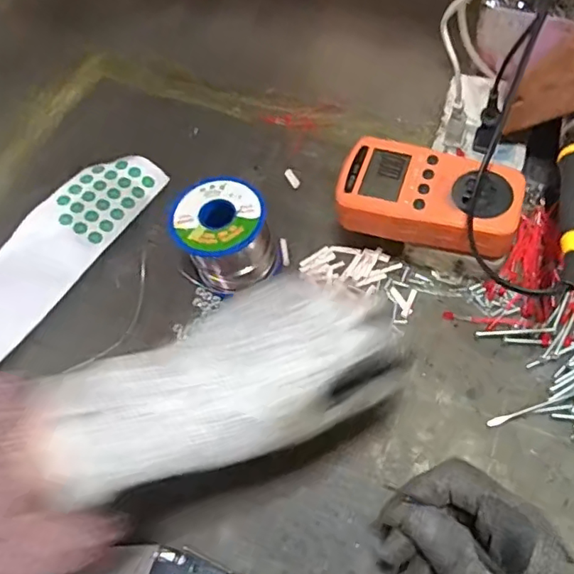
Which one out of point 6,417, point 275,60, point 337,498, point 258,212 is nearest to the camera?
point 6,417

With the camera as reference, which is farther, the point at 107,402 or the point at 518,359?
the point at 518,359

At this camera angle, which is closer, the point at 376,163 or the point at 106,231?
the point at 376,163

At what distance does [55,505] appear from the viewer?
232 mm

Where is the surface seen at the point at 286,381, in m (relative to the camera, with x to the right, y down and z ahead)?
(0.002, 0.043, 0.247)

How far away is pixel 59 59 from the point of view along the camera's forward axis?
58.7 cm

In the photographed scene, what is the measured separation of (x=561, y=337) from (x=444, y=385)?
0.304 feet

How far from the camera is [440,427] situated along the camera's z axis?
1.148ft

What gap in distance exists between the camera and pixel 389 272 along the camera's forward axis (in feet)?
1.357

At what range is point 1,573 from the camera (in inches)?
9.06

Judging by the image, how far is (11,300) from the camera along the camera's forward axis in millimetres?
441

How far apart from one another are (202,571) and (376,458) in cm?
12.1

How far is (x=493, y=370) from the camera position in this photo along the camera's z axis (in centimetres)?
36.4

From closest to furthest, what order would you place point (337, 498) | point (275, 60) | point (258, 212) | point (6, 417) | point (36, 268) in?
point (6, 417) → point (337, 498) → point (258, 212) → point (36, 268) → point (275, 60)

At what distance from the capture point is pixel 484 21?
44.1cm

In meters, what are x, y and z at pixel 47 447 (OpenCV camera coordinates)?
(-0.092, 0.064, 0.234)

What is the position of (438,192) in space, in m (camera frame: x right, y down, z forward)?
(0.107, -0.065, 0.364)

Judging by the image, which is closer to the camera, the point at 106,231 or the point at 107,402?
the point at 107,402

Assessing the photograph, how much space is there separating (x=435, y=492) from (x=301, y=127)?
0.361 metres

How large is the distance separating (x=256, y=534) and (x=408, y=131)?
1.166 ft

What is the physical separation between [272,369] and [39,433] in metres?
0.095

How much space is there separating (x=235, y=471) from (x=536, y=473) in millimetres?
197

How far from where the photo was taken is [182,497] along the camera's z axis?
35.4 cm
